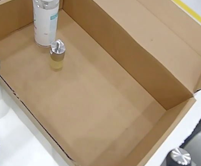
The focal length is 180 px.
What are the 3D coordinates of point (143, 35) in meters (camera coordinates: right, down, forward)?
(0.083, -0.091, 0.370)

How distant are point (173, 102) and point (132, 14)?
214 millimetres

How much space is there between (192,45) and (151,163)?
1.089 feet

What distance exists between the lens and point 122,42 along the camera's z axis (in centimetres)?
36.0

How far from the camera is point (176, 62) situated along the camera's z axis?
1.193ft

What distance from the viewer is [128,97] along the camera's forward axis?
35.6cm

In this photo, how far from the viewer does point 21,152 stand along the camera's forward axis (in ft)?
0.845

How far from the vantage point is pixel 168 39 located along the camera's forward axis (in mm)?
438

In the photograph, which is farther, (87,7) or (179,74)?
(87,7)

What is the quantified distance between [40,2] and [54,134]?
20.3 cm

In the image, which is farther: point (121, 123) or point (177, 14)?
point (177, 14)

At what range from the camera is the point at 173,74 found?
327 mm

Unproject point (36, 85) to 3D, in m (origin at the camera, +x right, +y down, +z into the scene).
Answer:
(-0.114, 0.005, 0.314)

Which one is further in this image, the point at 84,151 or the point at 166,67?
the point at 166,67

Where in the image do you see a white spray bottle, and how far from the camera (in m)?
[45,12], 0.290 m

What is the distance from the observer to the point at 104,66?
1.230ft

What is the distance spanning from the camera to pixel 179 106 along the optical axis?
32.0 cm

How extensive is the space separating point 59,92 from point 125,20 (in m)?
0.190
